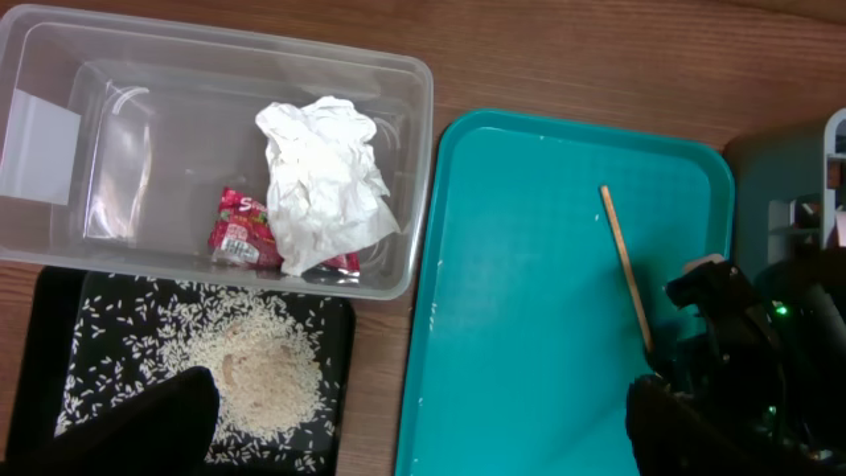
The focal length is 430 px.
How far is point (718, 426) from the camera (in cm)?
6.9
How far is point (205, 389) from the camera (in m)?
0.09
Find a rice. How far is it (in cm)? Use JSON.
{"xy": [253, 364], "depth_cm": 40.0}
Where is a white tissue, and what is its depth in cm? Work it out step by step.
Pixel: (324, 179)
Edges: (306, 106), (341, 255)
Span in pixels = √((341 − 306)² + (255 − 106)²) = 153 px
Actual span ≈ 13.9 cm
Depth = focal length × actual span / span in pixels = 430 × 13.9 / 153 = 39.1 cm
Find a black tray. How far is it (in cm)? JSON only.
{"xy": [52, 329], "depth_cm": 38.4}
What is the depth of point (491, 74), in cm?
43.7
